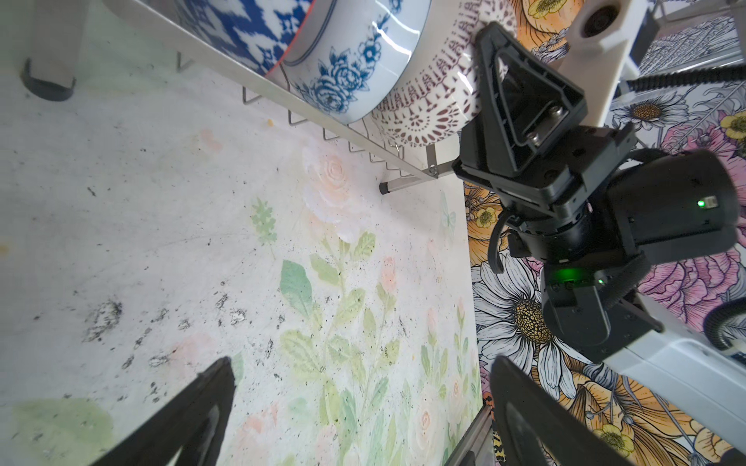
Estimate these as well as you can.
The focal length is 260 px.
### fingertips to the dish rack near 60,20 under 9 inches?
Yes.

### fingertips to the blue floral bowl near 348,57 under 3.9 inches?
No.

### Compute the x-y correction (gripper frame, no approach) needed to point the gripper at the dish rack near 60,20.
4.2 inches to the left, 4.2 inches up.

